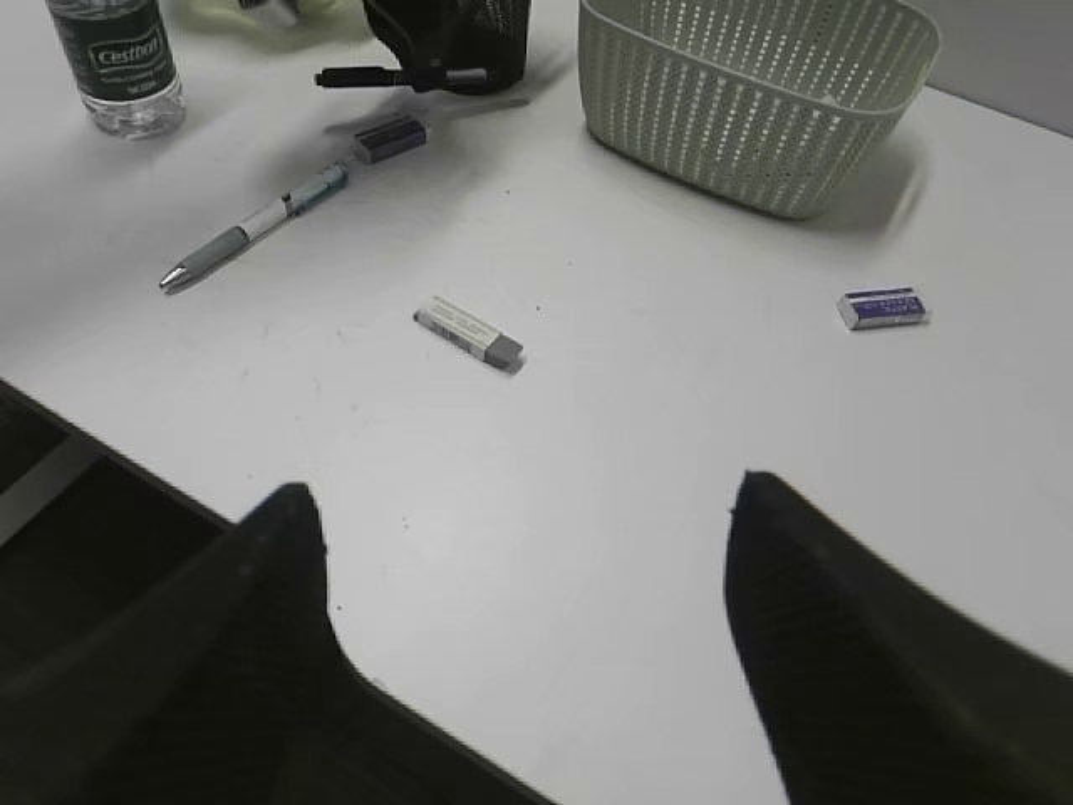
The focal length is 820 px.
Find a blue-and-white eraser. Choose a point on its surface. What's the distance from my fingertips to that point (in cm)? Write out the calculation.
Where the fingertips would meet: pixel (531, 544), depth ≈ 12.1 cm
Blue-and-white eraser: pixel (899, 306), depth ≈ 46.6 cm
Ahead = object depth − fingertip depth = 46.6 − 12.1 = 34.5 cm
Right of the fingertips ≈ 20.4 cm
Down from the fingertips ≈ -6.3 cm
Total distance = √(ahead² + right² + down²) = √(34.5² + 20.4² + (-6.3)²) = 40.6 cm
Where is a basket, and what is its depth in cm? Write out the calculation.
Position in the image: (758, 101)
Edges: (584, 109), (906, 109)
Apparent size = 906 − 584 = 322 px
Real size ≈ 19.1 cm
Depth = focal length × real size / apparent size = 820 × 19.1 / 322 = 48.6 cm
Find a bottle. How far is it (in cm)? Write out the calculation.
Position in the image: (113, 41)
Edges: (75, 75), (170, 49)
Apparent size = √((170 − 75)² + (75 − 49)²) = 98 px
Real size ≈ 5.6 cm
Depth = focal length × real size / apparent size = 820 × 5.6 / 98 = 46.9 cm
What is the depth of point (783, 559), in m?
0.10
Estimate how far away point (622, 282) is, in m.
0.47
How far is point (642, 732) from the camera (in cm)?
32.2
